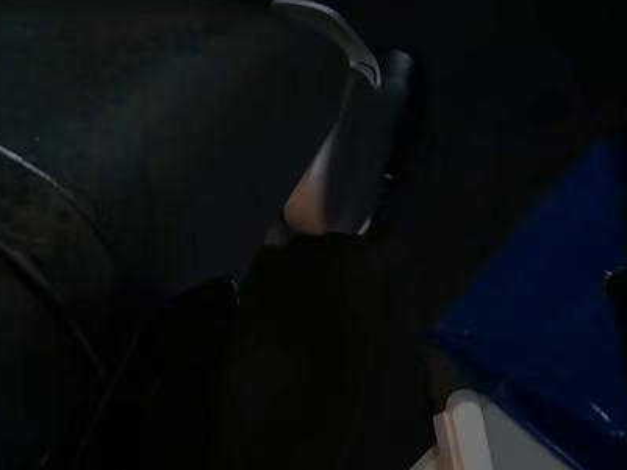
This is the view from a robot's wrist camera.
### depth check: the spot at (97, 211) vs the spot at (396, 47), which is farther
The spot at (396, 47)

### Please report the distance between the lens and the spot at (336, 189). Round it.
29 cm

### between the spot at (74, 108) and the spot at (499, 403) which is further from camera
The spot at (499, 403)

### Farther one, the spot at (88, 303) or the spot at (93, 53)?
The spot at (93, 53)

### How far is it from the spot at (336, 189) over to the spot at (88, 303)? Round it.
20 cm

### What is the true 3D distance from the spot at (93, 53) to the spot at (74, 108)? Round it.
2 cm

